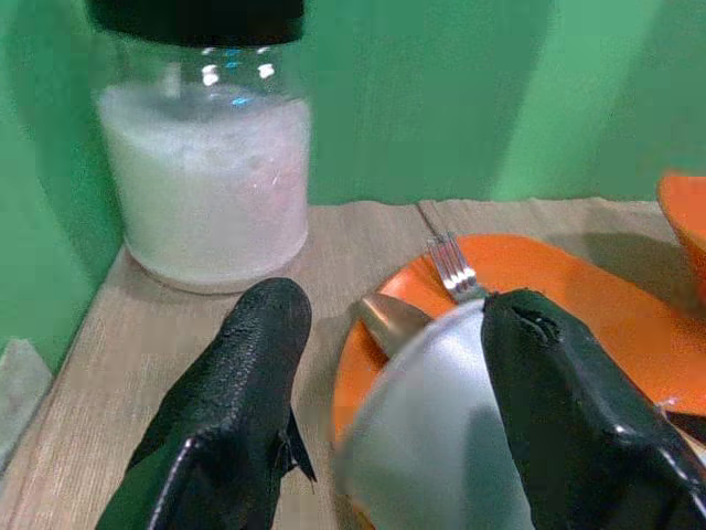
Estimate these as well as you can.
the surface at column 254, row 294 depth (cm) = 9.3
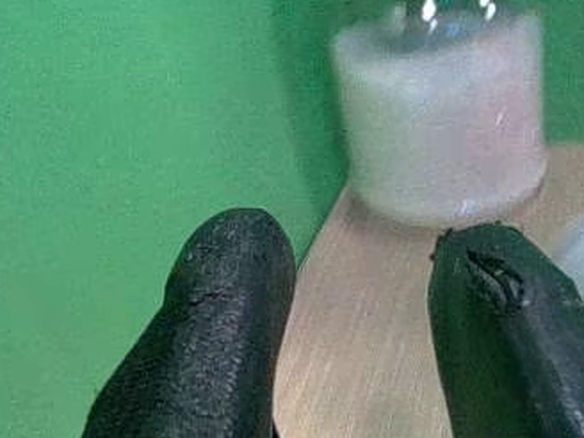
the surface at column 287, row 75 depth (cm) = 36.2
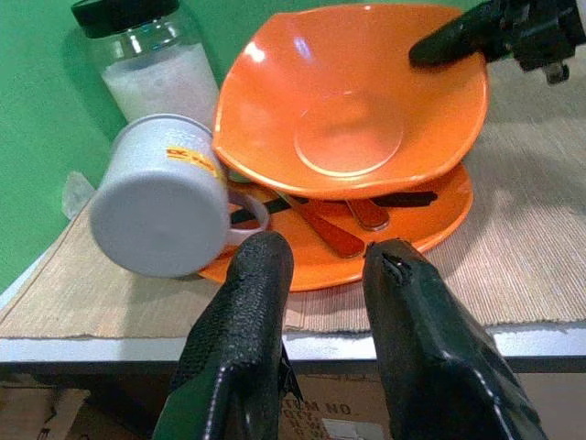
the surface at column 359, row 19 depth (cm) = 30.5
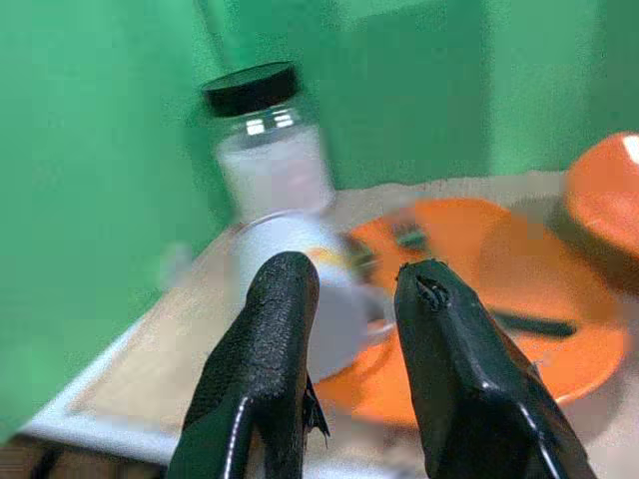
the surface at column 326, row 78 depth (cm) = 42.5
